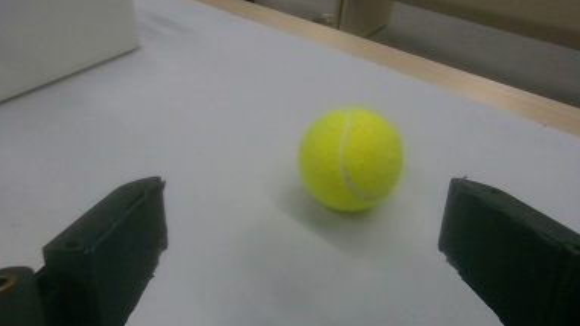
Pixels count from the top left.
Judging by the image, how wide do you think the ball is (mm)? Roughly is fine.
63 millimetres.
